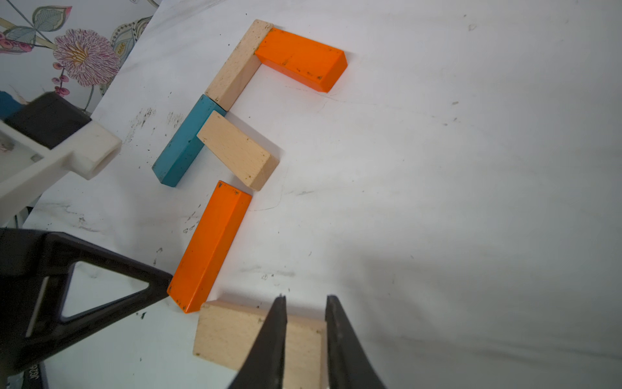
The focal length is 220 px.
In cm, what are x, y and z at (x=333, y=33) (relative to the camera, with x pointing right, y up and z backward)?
(2.6, 12.4, -18.9)

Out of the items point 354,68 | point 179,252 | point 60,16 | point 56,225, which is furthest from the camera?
point 60,16

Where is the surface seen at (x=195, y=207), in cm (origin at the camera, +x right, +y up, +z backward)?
(-9.8, -1.8, -19.6)

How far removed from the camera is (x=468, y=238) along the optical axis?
10.8 cm

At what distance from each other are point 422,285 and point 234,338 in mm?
110

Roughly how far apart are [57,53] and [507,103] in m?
0.595

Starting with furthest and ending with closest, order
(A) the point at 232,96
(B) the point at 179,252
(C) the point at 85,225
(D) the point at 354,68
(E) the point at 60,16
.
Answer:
(E) the point at 60,16
(C) the point at 85,225
(A) the point at 232,96
(B) the point at 179,252
(D) the point at 354,68

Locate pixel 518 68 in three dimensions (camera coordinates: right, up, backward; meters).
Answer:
(0.121, 0.061, -0.121)

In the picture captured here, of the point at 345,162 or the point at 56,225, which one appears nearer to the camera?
the point at 345,162

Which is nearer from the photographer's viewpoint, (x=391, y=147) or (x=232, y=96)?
(x=391, y=147)

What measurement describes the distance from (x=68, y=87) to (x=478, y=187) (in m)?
0.593

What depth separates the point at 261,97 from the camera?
20.3 cm

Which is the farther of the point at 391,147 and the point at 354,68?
the point at 354,68

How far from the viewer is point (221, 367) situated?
14.2 centimetres

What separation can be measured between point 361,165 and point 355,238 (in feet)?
0.145

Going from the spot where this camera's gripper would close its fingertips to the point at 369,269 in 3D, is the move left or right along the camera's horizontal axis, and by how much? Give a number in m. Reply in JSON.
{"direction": "right", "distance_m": 0.037}

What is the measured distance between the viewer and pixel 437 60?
0.468 feet

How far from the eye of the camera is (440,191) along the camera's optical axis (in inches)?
4.70

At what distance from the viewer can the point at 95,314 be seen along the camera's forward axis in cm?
13.6

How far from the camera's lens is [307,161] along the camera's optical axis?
0.528 ft

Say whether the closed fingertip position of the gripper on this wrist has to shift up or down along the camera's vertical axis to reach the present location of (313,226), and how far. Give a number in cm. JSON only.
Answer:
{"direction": "up", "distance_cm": 2.6}

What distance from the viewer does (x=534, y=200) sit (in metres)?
0.102

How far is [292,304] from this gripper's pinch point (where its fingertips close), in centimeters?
4.4

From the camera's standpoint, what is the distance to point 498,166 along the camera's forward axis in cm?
11.2

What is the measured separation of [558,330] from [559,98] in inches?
4.01

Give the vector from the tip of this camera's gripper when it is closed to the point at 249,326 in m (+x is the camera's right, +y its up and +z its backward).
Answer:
(-0.032, -0.026, -0.032)

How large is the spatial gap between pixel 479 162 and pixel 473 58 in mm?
64
